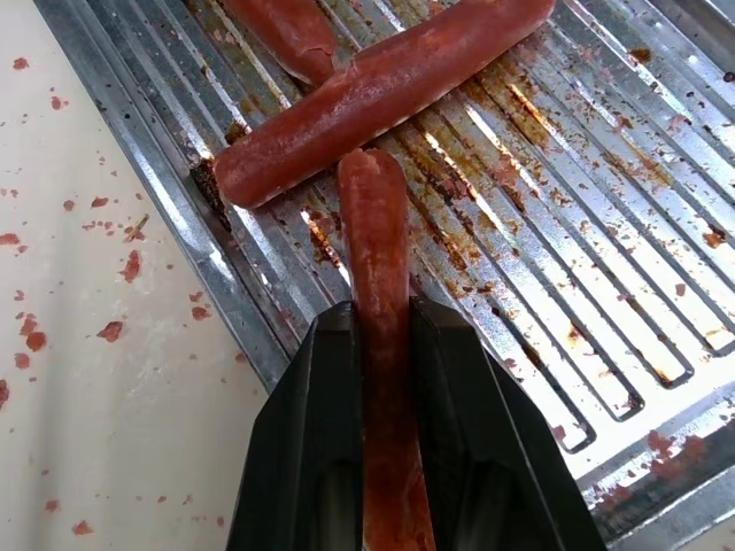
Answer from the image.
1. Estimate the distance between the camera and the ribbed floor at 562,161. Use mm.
114
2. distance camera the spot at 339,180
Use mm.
100
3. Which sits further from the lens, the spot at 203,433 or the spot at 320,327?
spot at 203,433
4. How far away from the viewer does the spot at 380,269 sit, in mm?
93
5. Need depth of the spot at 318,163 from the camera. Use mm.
111
